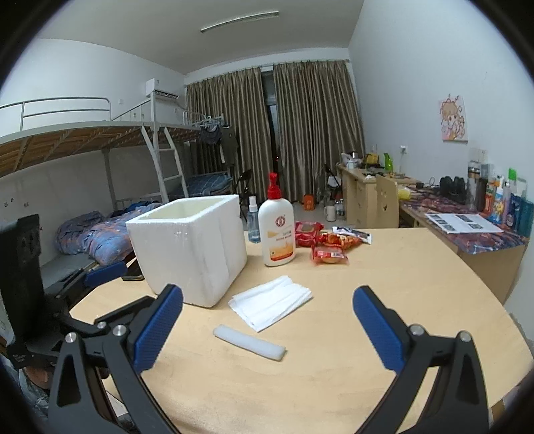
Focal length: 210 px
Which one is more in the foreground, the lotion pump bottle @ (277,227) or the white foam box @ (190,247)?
The white foam box
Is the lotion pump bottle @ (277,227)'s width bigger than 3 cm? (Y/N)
Y
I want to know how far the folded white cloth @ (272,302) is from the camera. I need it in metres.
Approx. 0.328 m
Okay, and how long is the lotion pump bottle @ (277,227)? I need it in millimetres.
Approx. 202 mm
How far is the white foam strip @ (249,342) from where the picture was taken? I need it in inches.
Approx. 9.7 in
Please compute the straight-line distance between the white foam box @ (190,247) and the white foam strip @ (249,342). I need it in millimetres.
Approx. 159 mm
